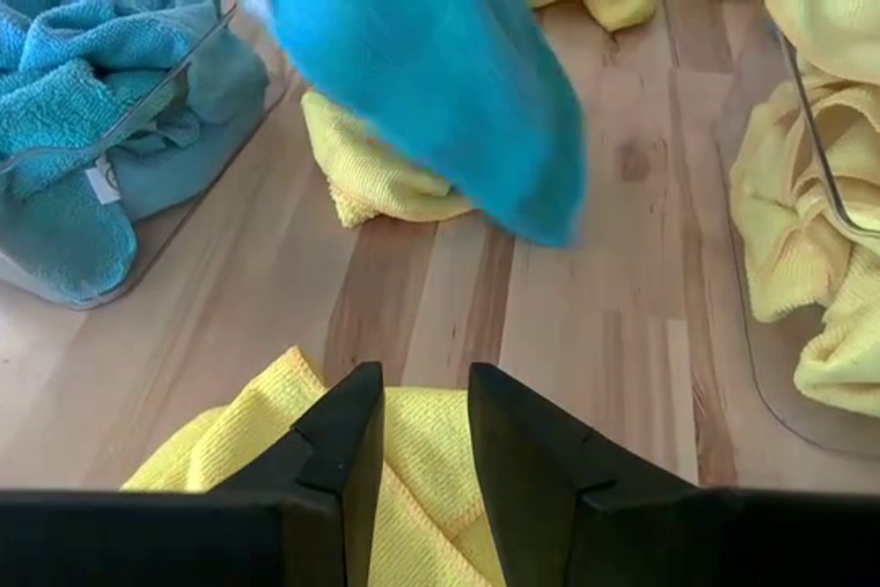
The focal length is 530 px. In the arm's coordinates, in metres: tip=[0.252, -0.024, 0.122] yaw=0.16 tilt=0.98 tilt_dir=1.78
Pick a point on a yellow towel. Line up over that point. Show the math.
Yellow towel: pixel (432, 540)
Spot straight below the gripper: (434, 525)
Gap right in the picture ≈ -0.001 m
Gap up in the picture ≈ -0.006 m
Picture right, in the arm's axes = (cos(yaw), sin(yaw)) = (cos(0.16), sin(0.16)) = (0.987, 0.159)
Picture up, in the arm's axes = (-sin(yaw), cos(yaw)) = (-0.159, 0.987)
Move = gap right × picture right + gap up × picture up = -0.001 × (0.987, 0.159) + (-0.006) × (-0.159, 0.987) = (0.000, -0.006) m
Goal = tip + move = (0.252, -0.024) + (0.000, -0.006) = (0.252, -0.030) m
Length of the move = √(0.000² + (-0.006)²) = 0.006 m
Lined up to begin with (within 0.02 m)? 0.006 < 0.02, so yes
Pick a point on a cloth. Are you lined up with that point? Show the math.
Cloth: pixel (377, 185)
Spot straight below the gripper: (434, 525)
Gap right in the picture ≈ -0.021 m
Gap up in the picture ≈ 0.170 m
Picture right, in the arm's axes = (cos(yaw), sin(yaw)) = (cos(0.16), sin(0.16)) = (0.987, 0.159)
Picture up, in the arm's axes = (-sin(yaw), cos(yaw)) = (-0.159, 0.987)
Move = gap right × picture right + gap up × picture up = -0.021 × (0.987, 0.159) + 0.170 × (-0.159, 0.987) = (-0.048, 0.164) m
Goal = tip + move = (0.252, -0.024) + (-0.048, 0.164) = (0.204, 0.140) m
Length of the move = √((-0.048)² + 0.164²) = 0.171 m
Lined up (within 0.02 m)? 0.171 ≥ 0.02, so no
